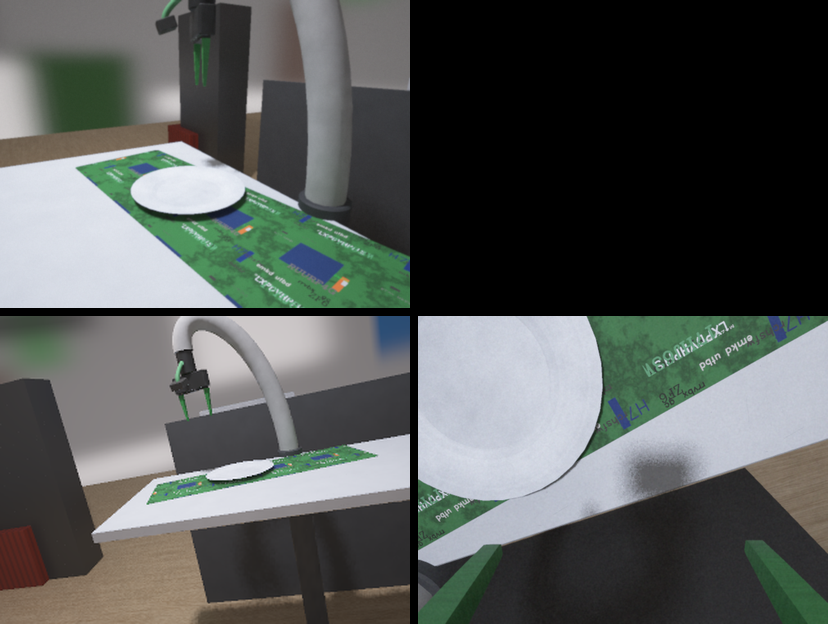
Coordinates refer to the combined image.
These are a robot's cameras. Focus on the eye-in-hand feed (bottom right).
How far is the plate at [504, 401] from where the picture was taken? 31 cm
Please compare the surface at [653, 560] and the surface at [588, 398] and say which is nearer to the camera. the surface at [588, 398]
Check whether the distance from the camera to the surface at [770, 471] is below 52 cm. no
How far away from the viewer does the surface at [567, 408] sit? 30 cm
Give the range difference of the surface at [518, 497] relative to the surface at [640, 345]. 5 cm
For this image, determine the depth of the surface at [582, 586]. 87 cm
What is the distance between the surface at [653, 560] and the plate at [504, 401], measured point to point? 65 cm
